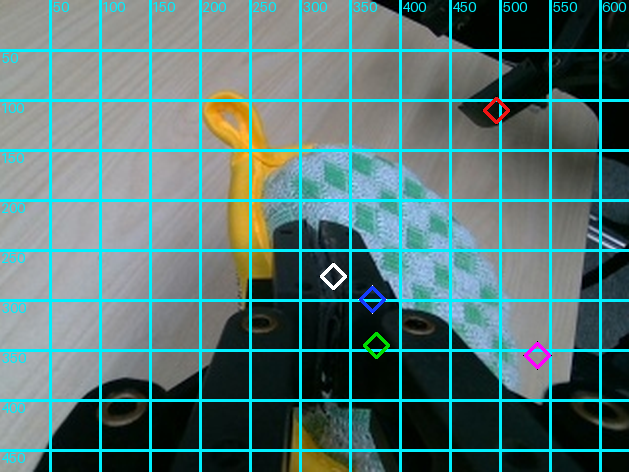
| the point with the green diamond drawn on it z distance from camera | 0.078 metres |
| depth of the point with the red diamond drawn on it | 0.239 metres |
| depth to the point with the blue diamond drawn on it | 0.080 metres |
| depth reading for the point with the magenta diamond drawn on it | 0.241 metres |
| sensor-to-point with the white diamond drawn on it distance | 0.089 metres |
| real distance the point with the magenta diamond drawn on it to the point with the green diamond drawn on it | 0.201 metres |
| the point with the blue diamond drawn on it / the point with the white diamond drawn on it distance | 0.012 metres |
